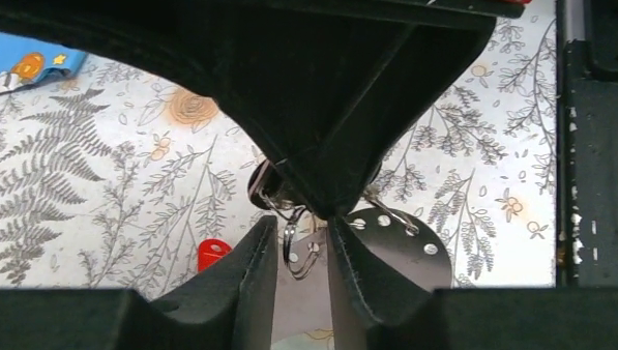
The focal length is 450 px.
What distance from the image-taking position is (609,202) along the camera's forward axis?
0.23 metres

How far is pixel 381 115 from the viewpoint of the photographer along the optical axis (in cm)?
12.0

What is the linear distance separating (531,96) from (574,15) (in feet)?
0.24

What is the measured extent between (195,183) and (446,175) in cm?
15.4

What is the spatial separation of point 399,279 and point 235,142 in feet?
0.72

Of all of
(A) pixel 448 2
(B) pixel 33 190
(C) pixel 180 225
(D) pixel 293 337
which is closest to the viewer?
(A) pixel 448 2

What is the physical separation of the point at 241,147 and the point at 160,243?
7.8 cm

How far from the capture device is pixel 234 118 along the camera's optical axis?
96mm

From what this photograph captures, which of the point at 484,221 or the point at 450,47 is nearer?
the point at 450,47

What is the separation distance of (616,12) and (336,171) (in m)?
0.25

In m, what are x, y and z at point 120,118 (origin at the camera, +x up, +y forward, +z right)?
(0.042, 0.327, -0.139)

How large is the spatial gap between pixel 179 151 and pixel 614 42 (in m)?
0.28

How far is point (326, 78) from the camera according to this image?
0.10 m

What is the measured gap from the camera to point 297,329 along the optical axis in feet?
0.74

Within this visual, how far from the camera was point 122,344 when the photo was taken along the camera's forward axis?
3.2 centimetres

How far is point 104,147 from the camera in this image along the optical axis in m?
0.32

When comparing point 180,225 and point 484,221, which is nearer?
point 484,221

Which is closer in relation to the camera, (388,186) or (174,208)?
(388,186)

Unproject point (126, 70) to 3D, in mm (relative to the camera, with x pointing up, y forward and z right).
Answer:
(83, 352, -145)

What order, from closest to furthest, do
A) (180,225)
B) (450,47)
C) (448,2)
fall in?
(448,2)
(450,47)
(180,225)

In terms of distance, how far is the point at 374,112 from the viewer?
4.63 inches

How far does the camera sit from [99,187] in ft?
0.98

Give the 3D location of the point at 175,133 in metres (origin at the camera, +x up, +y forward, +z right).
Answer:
(0.029, 0.309, -0.093)
